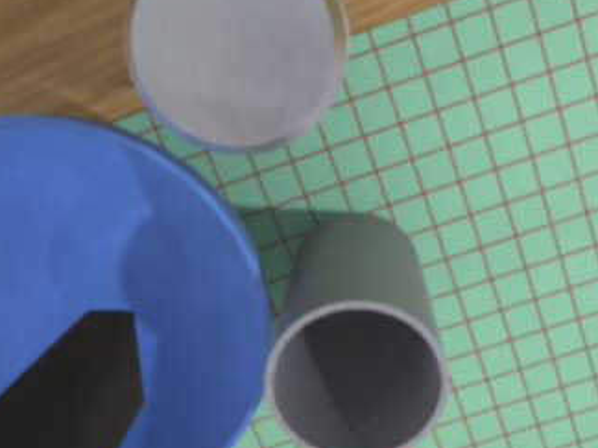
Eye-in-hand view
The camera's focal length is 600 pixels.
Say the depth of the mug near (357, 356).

~31.5 cm

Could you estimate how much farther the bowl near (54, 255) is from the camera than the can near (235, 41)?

~14.9 cm

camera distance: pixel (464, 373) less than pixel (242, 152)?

no

